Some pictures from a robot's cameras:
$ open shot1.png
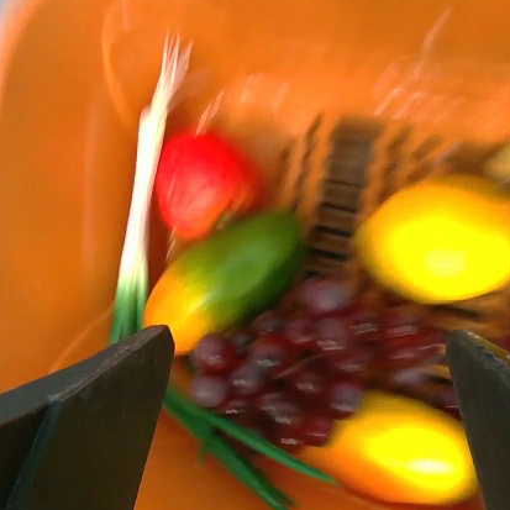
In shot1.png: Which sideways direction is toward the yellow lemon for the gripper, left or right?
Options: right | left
right
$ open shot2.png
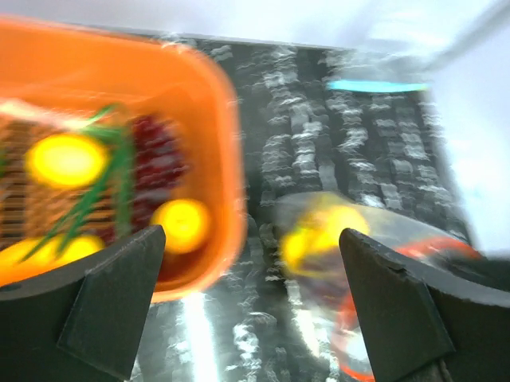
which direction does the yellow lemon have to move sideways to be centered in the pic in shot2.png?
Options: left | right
right
